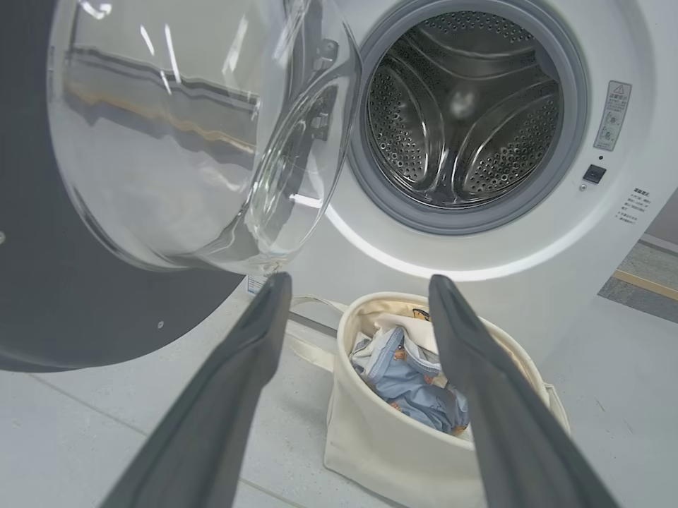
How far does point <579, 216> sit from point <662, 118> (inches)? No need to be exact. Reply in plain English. Point <662, 118> and point <579, 216> sit about 6 inches from each other.
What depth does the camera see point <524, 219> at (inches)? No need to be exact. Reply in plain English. Point <524, 219> appears at a camera distance of 20 inches.
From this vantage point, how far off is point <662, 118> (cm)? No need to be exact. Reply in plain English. The range from the camera to point <662, 118> is 37 centimetres.
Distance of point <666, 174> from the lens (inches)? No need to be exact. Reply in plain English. The distance from the camera to point <666, 174> is 15 inches.
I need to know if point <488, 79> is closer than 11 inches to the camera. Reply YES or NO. NO
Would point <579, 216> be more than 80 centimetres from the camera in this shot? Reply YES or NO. NO
